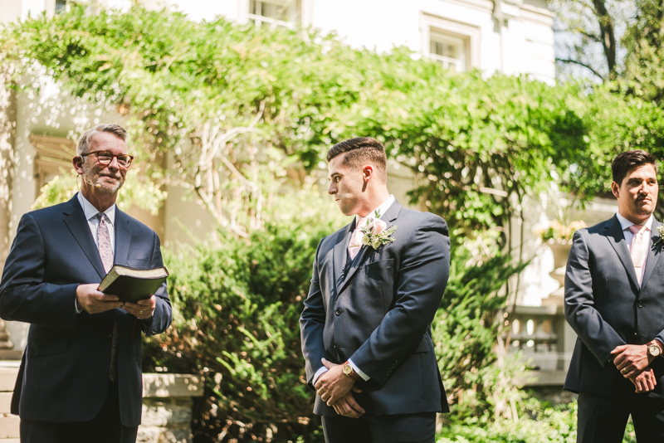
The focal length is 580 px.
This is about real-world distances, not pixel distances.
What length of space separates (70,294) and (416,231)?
60.7 inches

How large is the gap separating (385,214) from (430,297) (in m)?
0.48

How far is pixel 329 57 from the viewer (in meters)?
8.15

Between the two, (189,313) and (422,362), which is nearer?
(422,362)

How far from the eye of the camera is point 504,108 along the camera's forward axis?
719 cm

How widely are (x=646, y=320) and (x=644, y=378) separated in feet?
1.07

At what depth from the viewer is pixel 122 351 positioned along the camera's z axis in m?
2.72

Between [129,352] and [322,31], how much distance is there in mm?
7927

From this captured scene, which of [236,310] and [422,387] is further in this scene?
[236,310]

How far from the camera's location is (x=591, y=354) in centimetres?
317

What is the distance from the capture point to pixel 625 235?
3.33 metres

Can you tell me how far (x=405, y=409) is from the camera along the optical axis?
242 cm

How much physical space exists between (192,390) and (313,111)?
4.16 meters

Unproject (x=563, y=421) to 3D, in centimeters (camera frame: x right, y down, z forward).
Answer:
(237, 204, 593)

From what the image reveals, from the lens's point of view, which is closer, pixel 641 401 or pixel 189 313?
pixel 641 401

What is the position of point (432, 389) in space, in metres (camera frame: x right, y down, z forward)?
(0.43, 0.73, 2.52)

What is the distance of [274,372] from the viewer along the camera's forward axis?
15.6 ft

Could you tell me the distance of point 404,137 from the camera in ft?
24.6

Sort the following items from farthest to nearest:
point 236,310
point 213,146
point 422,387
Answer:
1. point 213,146
2. point 236,310
3. point 422,387

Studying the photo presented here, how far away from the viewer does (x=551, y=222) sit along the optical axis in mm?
9648

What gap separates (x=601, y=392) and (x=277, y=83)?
5.64 m

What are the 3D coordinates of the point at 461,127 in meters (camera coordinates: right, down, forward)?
(1.58, -1.15, 7.08)

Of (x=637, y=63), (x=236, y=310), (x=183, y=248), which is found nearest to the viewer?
(x=236, y=310)
